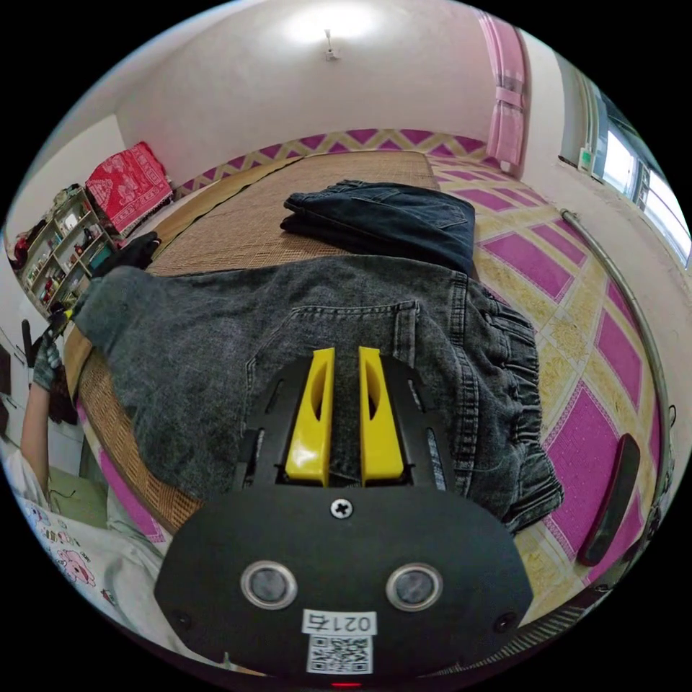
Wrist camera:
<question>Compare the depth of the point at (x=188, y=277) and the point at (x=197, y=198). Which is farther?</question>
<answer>The point at (x=197, y=198), by depth.</answer>
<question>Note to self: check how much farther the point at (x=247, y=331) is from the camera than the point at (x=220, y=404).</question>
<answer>by 51 millimetres</answer>
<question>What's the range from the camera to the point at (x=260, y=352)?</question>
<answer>About 214 millimetres from the camera.</answer>
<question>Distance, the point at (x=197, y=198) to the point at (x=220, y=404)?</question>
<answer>It comes to 1858 millimetres.</answer>
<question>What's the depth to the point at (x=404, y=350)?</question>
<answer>Estimated at 167 millimetres.</answer>
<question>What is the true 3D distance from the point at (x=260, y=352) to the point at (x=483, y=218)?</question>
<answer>Approximately 579 millimetres.</answer>
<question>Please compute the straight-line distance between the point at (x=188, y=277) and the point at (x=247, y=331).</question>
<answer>260 millimetres</answer>
